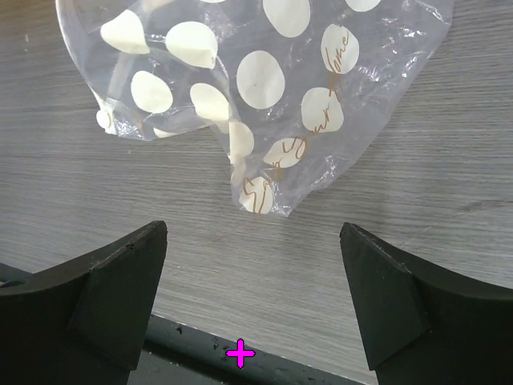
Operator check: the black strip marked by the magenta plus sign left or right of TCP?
The black strip marked by the magenta plus sign? left.
